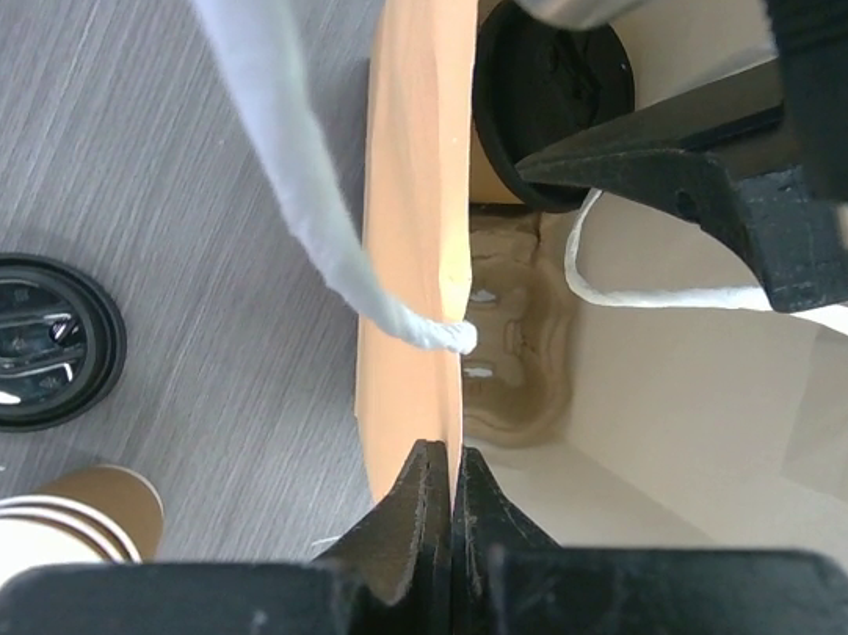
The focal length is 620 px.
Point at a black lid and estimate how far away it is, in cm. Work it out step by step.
Location: (44, 333)
Endpoints: (43, 259), (43, 428)
Size in the image = 428 - 259 = 169 px
True size ~ 8.5 cm
Depth = focal length * true size / size in the image = 620 * 8.5 / 169 = 31.2 cm
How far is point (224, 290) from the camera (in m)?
0.351
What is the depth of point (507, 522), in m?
0.090
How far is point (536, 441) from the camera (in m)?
0.352
